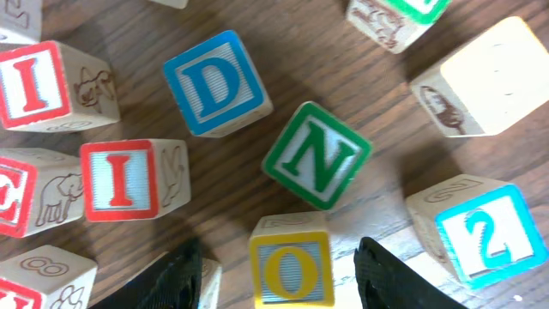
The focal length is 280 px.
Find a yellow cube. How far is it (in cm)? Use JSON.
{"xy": [290, 258], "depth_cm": 9.9}
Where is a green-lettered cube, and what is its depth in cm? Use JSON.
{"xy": [319, 154], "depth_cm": 9.8}
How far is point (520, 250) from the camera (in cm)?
9.4
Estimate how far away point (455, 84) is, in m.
0.094
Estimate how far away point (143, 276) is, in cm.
6.8
